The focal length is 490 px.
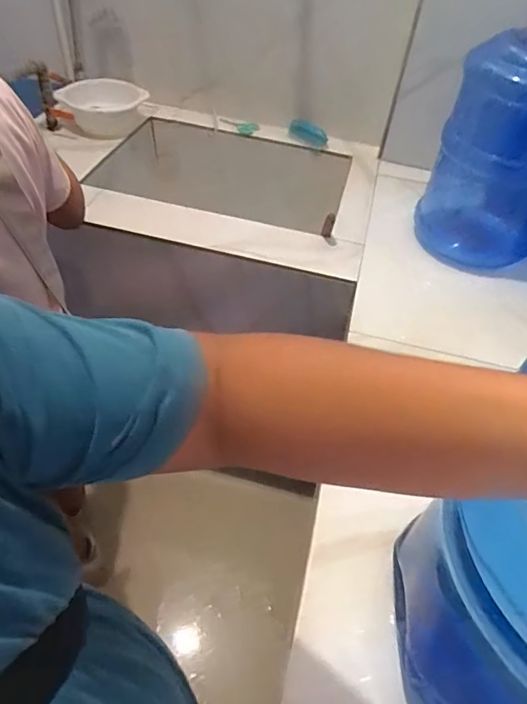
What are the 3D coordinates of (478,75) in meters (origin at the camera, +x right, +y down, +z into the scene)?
(0.364, -0.468, 0.829)

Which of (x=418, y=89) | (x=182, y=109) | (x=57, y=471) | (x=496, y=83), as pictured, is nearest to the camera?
(x=57, y=471)

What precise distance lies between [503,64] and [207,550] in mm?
1421

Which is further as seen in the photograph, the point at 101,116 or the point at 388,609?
the point at 101,116

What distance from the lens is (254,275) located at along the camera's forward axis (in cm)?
102.7

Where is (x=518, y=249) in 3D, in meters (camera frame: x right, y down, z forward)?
(0.529, -0.211, 1.014)

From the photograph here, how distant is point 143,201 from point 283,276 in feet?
1.28

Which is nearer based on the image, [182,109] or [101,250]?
[101,250]

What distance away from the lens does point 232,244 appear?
1.00 meters

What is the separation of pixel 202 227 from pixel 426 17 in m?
0.68

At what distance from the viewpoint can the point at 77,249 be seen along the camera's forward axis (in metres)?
1.08

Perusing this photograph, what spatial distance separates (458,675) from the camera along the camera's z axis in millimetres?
420

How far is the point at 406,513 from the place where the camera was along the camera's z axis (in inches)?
25.04

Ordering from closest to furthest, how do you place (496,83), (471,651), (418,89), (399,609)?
(471,651) < (399,609) < (496,83) < (418,89)

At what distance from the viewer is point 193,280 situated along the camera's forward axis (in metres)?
1.08

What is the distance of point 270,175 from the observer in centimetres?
142.3

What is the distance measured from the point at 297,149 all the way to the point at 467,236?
1.798 ft

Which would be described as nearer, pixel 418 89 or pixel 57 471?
pixel 57 471

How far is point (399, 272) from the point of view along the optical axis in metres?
1.14

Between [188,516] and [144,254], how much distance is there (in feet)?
2.91

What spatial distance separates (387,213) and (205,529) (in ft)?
3.53

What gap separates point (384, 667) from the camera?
0.53 metres

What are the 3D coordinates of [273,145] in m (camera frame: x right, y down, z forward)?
(0.027, -0.582, 1.379)
